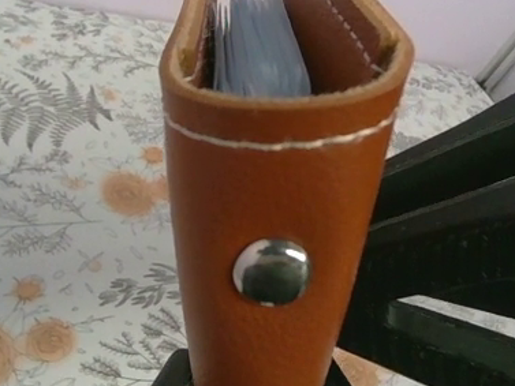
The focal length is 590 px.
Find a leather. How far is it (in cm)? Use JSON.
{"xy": [273, 161], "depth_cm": 4.7}
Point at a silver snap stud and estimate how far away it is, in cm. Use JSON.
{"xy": [273, 263], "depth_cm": 5.1}
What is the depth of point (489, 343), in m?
0.099
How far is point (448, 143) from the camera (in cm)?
10.7
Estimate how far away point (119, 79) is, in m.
0.570
